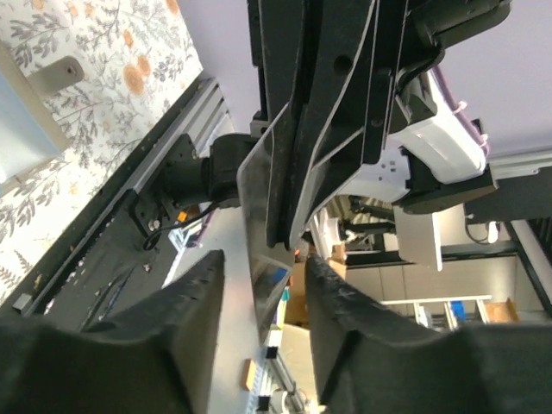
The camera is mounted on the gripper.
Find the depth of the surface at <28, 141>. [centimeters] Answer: 28.1 cm
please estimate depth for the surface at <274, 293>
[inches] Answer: 6.1 in
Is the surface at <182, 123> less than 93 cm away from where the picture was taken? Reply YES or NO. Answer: YES
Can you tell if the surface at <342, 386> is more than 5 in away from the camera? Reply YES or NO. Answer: NO
